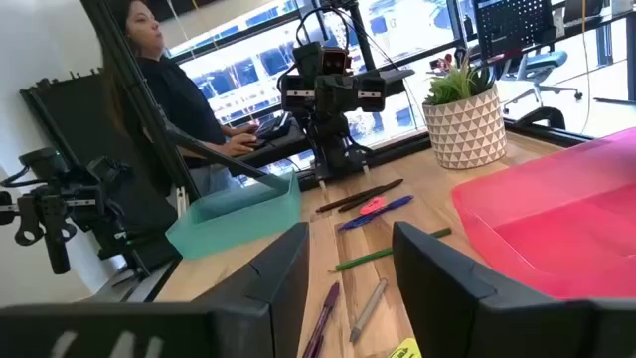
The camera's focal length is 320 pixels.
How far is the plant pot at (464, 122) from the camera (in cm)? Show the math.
True size: about 12.4 cm
Edges: (460, 101), (477, 166)
Apparent size = sqrt((477 - 460)^2 + (166 - 101)^2) = 67 px
Depth = focal length * true size / apparent size = 320 * 12.4 / 67 = 59.2 cm
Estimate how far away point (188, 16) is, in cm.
326.0
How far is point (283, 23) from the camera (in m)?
3.22
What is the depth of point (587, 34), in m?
2.82
